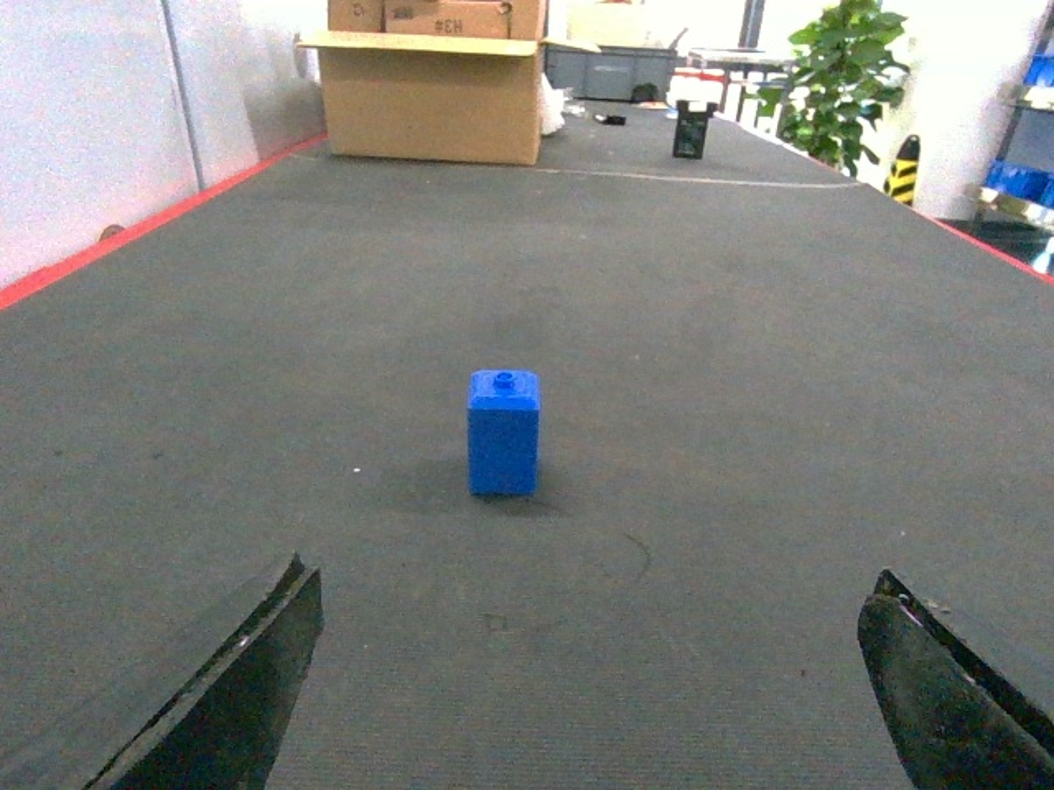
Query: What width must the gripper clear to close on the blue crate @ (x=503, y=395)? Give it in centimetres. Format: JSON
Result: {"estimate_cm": 4.4}
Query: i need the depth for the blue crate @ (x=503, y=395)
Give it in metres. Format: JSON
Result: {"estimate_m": 0.422}
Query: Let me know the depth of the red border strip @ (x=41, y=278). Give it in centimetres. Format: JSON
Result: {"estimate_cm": 77.3}
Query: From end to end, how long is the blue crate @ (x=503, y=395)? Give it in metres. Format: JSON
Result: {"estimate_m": 0.083}
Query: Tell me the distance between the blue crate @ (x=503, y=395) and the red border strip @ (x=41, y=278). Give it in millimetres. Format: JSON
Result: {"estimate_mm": 676}
